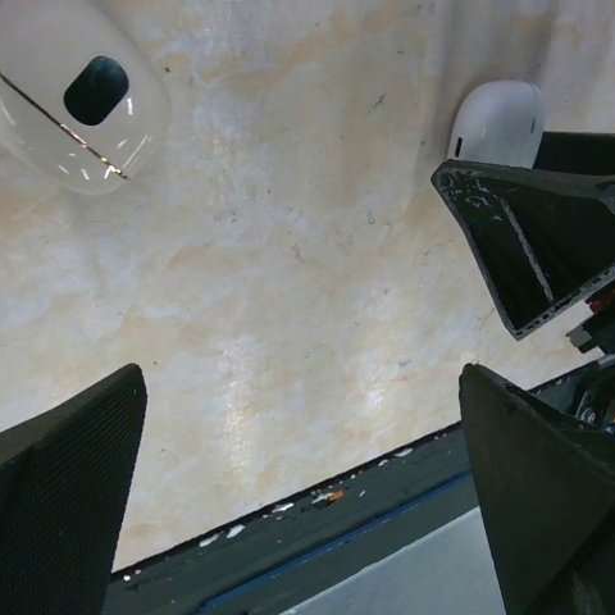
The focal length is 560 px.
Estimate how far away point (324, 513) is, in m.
0.368
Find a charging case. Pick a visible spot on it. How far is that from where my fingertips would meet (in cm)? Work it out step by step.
Where the fingertips would meet: at (303, 379), depth ≈ 14.9 cm
Charging case: at (62, 92), depth ≈ 14.5 cm
Ahead = object depth - fingertip depth = 14.5 - 14.9 = -0.4 cm
Right of the fingertips ≈ -6.4 cm
Down from the fingertips ≈ -7.6 cm
Total distance = sqrt(ahead^2 + right^2 + down^2) = sqrt((-0.4)^2 + (-6.4)^2 + (-7.6)^2) = 9.9 cm
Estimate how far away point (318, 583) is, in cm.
40.8
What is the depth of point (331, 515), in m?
0.373
